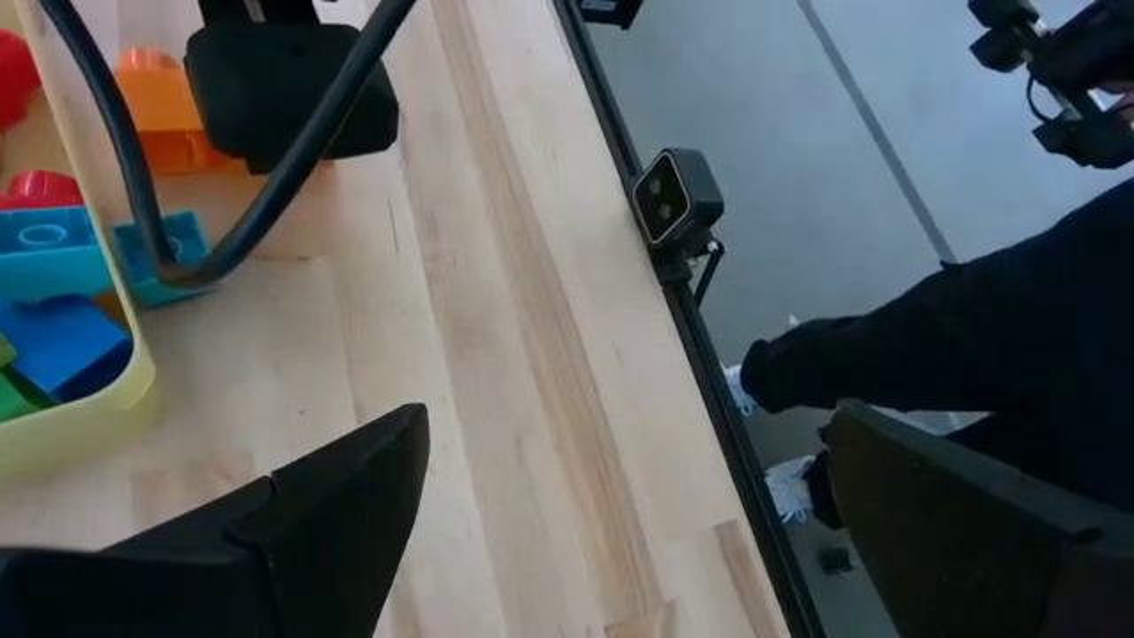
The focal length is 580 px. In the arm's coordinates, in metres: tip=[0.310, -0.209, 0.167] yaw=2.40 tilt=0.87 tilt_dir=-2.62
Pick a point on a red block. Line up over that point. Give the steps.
Red block: at (41, 188)
Spot straight below the gripper: (462, 532)
Gap right in the picture ≈ -0.191 m
Gap up in the picture ≈ 0.124 m
Picture right, in the arm's axes = (cos(yaw), sin(yaw)) = (cos(2.40), sin(2.40)) = (-0.737, 0.675)
Picture up, in the arm's axes = (-sin(yaw), cos(yaw)) = (-0.675, -0.737)
Move = gap right * picture right + gap up * picture up = -0.191 * (-0.737, 0.675) + 0.124 * (-0.675, -0.737) = (0.057, -0.220) m
New position = tip + move = (0.310, -0.209) + (0.057, -0.220) = (0.367, -0.429) m
Distance to move = sqrt(0.057^2 + (-0.220)^2) = 0.227 m
Already lined up (within 0.02 m)? 0.227 >= 0.02, so no
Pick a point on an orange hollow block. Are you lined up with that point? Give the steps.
Orange hollow block: at (151, 78)
Spot straight below the gripper: (462, 532)
Gap right in the picture ≈ -0.171 m
Gap up in the picture ≈ 0.194 m
Picture right, in the arm's axes = (cos(yaw), sin(yaw)) = (cos(2.40), sin(2.40)) = (-0.737, 0.675)
Picture up, in the arm's axes = (-sin(yaw), cos(yaw)) = (-0.675, -0.737)
Move = gap right * picture right + gap up * picture up = -0.171 * (-0.737, 0.675) + 0.194 * (-0.675, -0.737) = (-0.005, -0.258) m
New position = tip + move = (0.310, -0.209) + (-0.005, -0.258) = (0.305, -0.467) m
Distance to move = sqrt((-0.005)^2 + (-0.258)^2) = 0.258 m
Lined up (within 0.02 m)? 0.258 >= 0.02, so no
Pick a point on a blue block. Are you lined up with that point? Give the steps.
Blue block: at (73, 346)
Spot straight below the gripper: (462, 532)
Gap right in the picture ≈ -0.156 m
Gap up in the picture ≈ 0.055 m
Picture right, in the arm's axes = (cos(yaw), sin(yaw)) = (cos(2.40), sin(2.40)) = (-0.737, 0.675)
Picture up, in the arm's axes = (-sin(yaw), cos(yaw)) = (-0.675, -0.737)
Move = gap right * picture right + gap up * picture up = -0.156 * (-0.737, 0.675) + 0.055 * (-0.675, -0.737) = (0.078, -0.146) m
New position = tip + move = (0.310, -0.209) + (0.078, -0.146) = (0.388, -0.355) m
Distance to move = sqrt(0.078^2 + (-0.146)^2) = 0.166 m
Lined up (within 0.02 m)? 0.166 >= 0.02, so no
